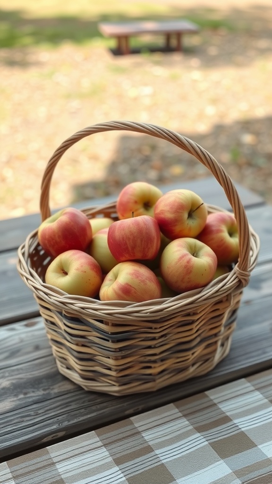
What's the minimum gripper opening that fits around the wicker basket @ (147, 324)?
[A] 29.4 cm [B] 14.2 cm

[A] 29.4 cm

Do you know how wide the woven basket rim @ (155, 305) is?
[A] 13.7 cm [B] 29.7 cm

[B] 29.7 cm

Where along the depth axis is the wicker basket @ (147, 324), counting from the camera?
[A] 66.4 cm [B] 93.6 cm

[B] 93.6 cm

